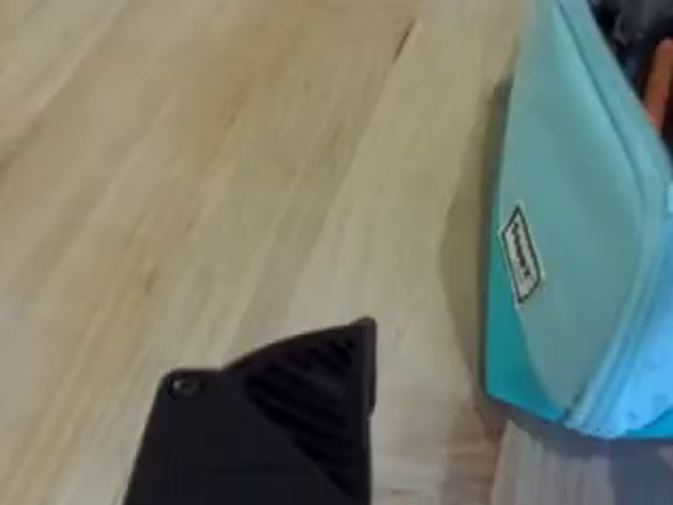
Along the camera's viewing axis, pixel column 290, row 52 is 38.0 centimeters out.
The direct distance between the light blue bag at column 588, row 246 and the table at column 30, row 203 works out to 22.4 centimeters.
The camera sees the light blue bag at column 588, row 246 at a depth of 23.5 centimeters.
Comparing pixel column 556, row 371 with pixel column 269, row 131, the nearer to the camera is pixel column 556, row 371.
